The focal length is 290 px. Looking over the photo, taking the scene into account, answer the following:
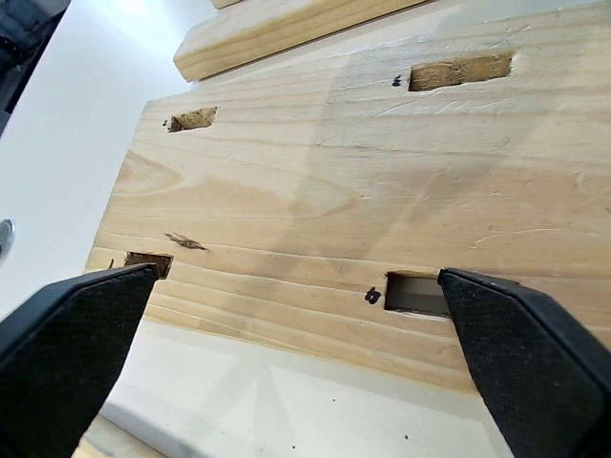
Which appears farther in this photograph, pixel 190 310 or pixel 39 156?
pixel 39 156

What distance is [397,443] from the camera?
10.4 centimetres

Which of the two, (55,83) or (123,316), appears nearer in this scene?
(123,316)

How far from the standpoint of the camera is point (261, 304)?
11.9 cm

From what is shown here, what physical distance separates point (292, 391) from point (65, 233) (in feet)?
0.739

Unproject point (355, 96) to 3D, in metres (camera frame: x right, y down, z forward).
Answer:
(0.022, -0.068, 0.129)

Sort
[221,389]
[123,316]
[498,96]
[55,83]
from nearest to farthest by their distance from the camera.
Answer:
[123,316] → [498,96] → [221,389] → [55,83]

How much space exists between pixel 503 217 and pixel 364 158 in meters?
0.055

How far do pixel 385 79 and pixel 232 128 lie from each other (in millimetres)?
81

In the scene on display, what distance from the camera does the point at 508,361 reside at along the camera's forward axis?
0.221ft

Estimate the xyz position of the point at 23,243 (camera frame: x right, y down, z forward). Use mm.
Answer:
(-248, -5, 253)

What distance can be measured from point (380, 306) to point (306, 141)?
8.0cm

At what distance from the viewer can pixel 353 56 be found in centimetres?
13.7

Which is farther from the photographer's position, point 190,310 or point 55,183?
point 55,183

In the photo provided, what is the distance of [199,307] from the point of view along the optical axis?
0.425ft

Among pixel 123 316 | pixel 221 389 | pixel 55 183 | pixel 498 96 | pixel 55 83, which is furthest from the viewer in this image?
pixel 55 83

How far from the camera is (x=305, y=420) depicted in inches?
4.66

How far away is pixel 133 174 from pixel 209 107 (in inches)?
2.44

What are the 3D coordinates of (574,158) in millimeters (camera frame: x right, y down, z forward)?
(87, -29, 93)

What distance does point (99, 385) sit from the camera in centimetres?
7.2

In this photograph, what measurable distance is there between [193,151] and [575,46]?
0.567 feet

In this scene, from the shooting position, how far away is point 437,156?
0.359ft

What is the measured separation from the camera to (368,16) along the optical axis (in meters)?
0.170
